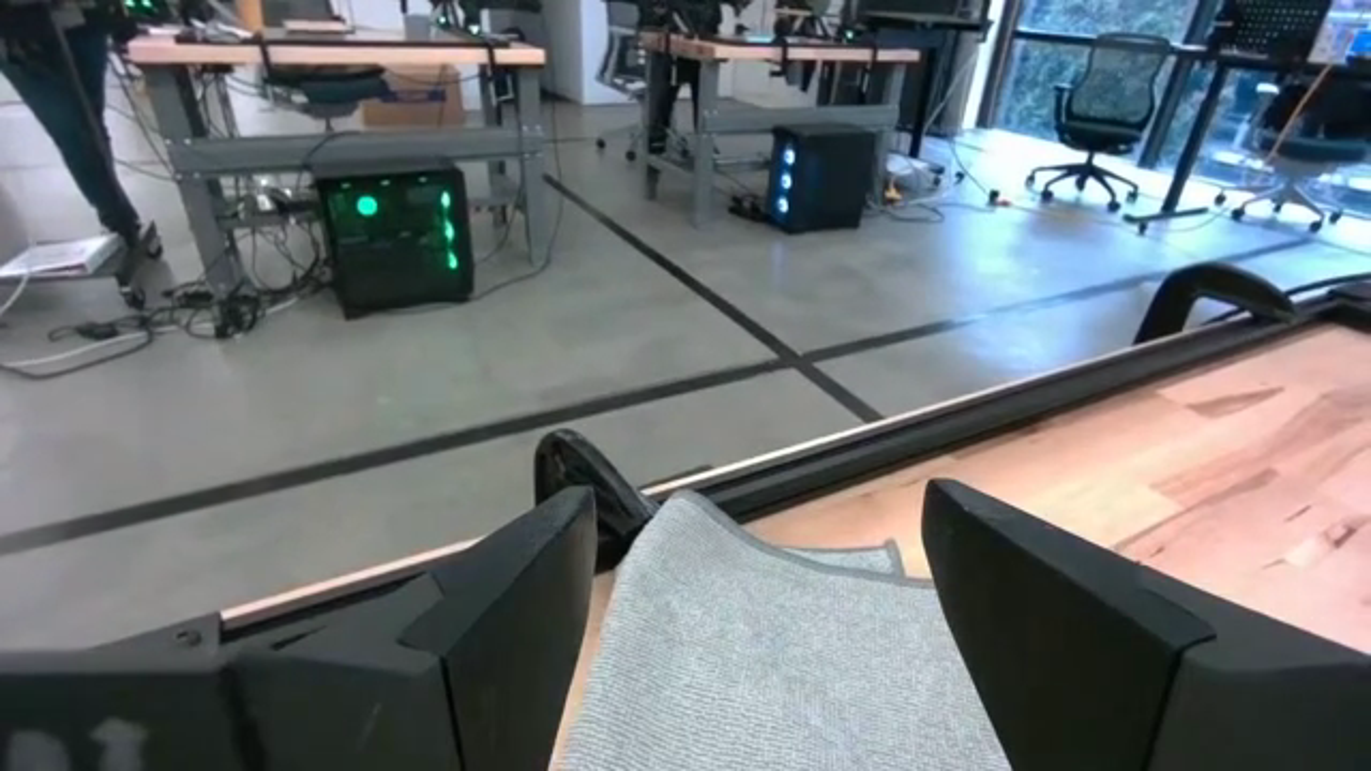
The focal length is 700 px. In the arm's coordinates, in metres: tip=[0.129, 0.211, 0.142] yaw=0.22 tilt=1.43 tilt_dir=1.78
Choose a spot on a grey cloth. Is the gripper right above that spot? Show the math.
Grey cloth: at (774, 641)
Going straight down, the gripper lands: below the image
Offset right in the image: about 0.032 m
Offset up in the image: about 0.102 m
Image right, in the arm's axes = (cos(yaw), sin(yaw)) = (cos(0.22), sin(0.22)) = (0.976, 0.218)
Image up, in the arm's axes = (-sin(yaw), cos(yaw)) = (-0.218, 0.976)
Move = offset right * image right + offset up * image up = 0.032 * (0.976, 0.218) + 0.102 * (-0.218, 0.976) = (0.009, 0.107) m
Goal = tip + move = (0.129, 0.211) + (0.009, 0.107) = (0.138, 0.318) m
Length of the move = sqrt(0.009^2 + 0.107^2) = 0.107 m
Lined up (within 0.02 m)? 0.107 >= 0.02, so no
